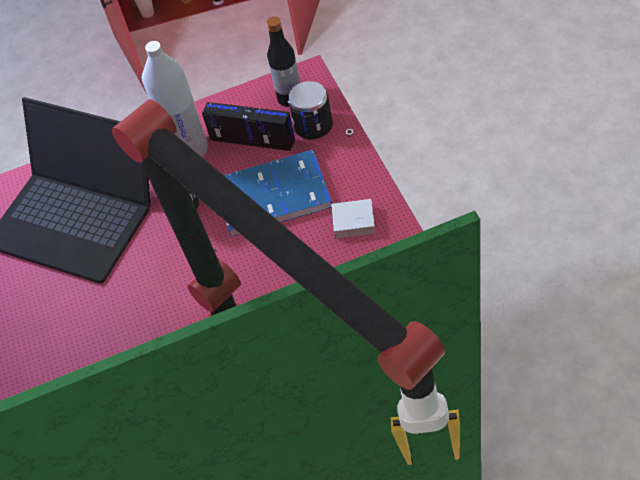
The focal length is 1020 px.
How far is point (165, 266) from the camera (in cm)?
211.0
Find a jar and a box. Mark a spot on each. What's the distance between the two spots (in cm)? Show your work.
Jar: pixel (310, 110), depth ≈ 218.7 cm
Box: pixel (353, 218), depth ≈ 208.7 cm
Difference in the image plane ≈ 24.9 cm
Depth difference = 218.7 − 208.7 = 10.0 cm
Total distance = √(difference in the image plane² + depth difference²) = √(24.9² + 10.0²) = 26.8 cm
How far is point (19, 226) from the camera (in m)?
2.21
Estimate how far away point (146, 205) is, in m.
2.19
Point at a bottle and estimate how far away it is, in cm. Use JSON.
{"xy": [173, 96], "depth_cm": 210.6}
